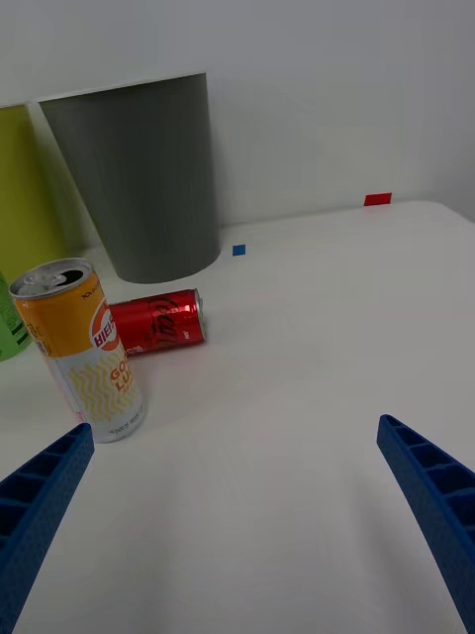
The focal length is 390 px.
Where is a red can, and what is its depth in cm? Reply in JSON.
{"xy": [180, 318], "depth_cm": 36.1}
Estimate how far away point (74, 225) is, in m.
0.634
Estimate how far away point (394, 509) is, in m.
0.225
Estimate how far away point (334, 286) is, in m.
0.448
